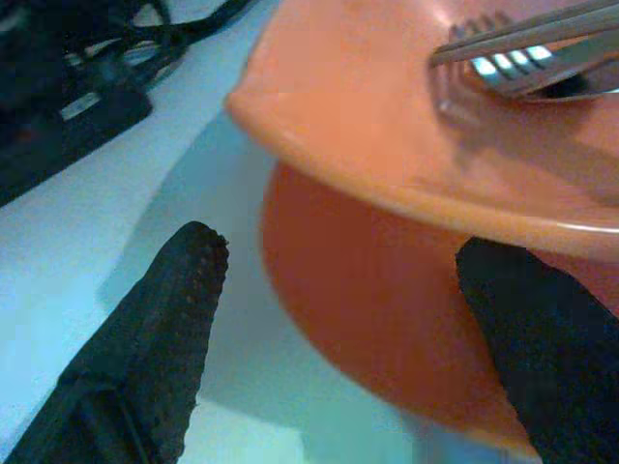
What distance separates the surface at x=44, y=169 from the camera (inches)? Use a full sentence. The distance between the lens and the surface at x=44, y=169 is 9.4 inches.
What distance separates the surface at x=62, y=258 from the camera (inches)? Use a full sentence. The distance between the lens and the surface at x=62, y=258 is 7.3 inches.
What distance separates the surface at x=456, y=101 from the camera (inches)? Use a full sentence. The distance between the lens and the surface at x=456, y=101 is 5.3 inches.
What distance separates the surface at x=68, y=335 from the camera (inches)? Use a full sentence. The distance between the lens and the surface at x=68, y=335 is 6.0 inches.
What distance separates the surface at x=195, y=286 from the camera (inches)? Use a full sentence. The distance between the lens and the surface at x=195, y=286 is 3.1 inches.
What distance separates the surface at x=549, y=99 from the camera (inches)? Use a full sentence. The distance between the lens and the surface at x=549, y=99 is 4.8 inches.
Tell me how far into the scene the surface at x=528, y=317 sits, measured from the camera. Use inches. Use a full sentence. The camera sees the surface at x=528, y=317 at a depth of 2.7 inches.
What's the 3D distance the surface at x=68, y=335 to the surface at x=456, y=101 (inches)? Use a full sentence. A string stretched from the surface at x=68, y=335 to the surface at x=456, y=101 would measure 6.7 inches.
